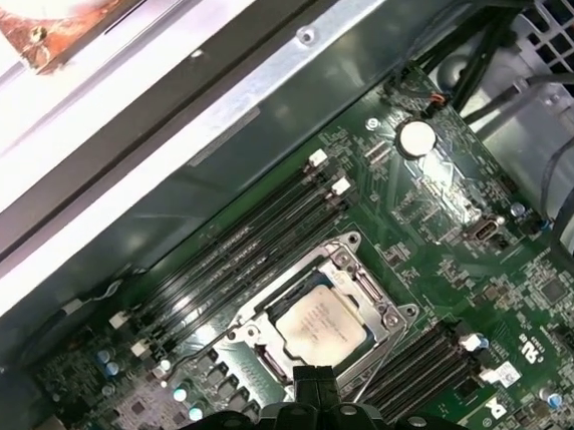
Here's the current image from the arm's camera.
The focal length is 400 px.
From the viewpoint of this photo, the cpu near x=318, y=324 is 9.0 in away.
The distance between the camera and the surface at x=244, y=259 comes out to 9.4 in.
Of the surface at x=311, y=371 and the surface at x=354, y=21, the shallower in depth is the surface at x=354, y=21.
